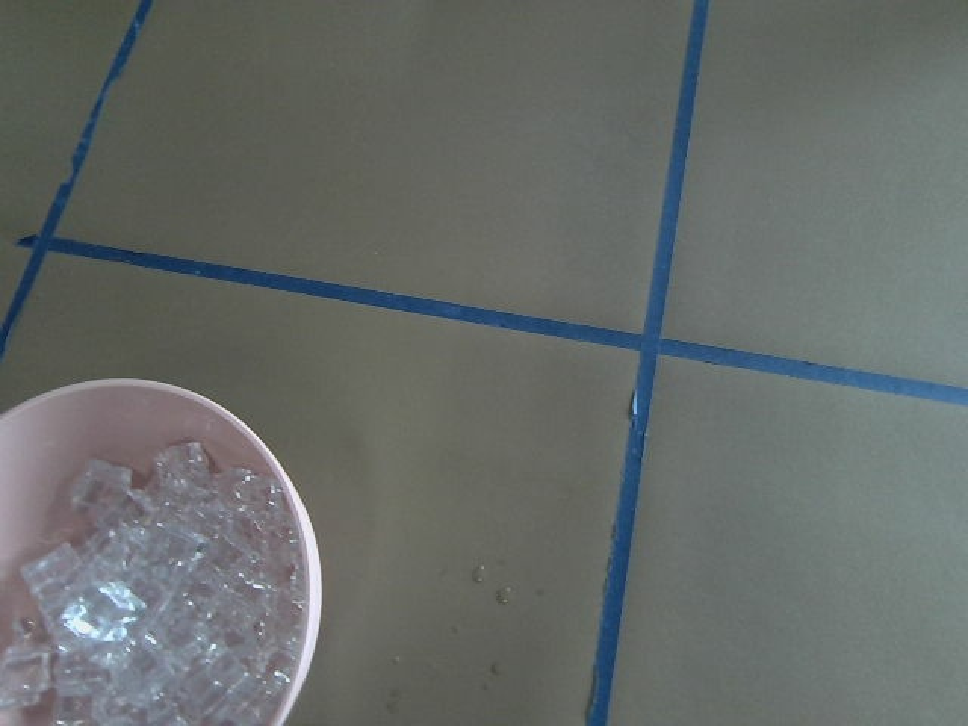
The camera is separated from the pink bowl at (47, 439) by 0.351 m.
